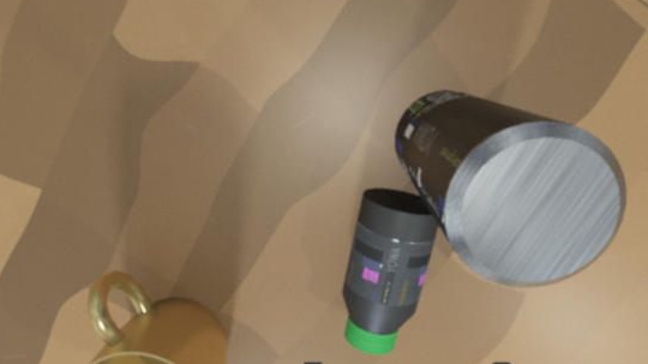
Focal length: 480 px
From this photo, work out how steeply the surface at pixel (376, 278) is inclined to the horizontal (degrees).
22
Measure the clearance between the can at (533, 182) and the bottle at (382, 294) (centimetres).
0.8
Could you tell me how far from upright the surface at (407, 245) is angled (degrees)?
80
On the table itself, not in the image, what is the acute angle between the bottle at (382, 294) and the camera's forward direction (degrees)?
6
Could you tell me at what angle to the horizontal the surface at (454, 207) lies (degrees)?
45
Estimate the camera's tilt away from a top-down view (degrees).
15
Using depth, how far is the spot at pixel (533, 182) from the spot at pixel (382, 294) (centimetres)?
12.9
